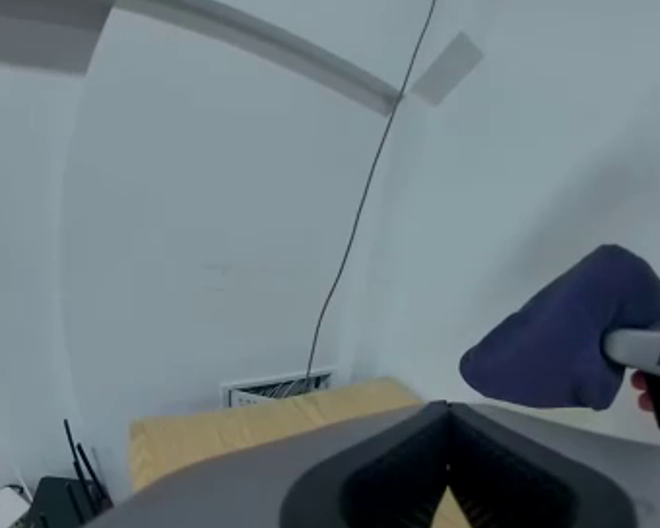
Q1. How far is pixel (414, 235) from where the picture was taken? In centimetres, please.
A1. Approximately 73.1 cm.

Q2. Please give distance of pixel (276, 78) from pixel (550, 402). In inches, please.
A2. My estimate is 27.5 in.

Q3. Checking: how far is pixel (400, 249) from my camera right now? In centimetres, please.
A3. 77.4 cm, roughly.

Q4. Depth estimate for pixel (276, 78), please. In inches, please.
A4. Close to 22.8 in.

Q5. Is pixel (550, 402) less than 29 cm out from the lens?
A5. yes

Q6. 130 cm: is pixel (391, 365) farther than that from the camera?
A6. no

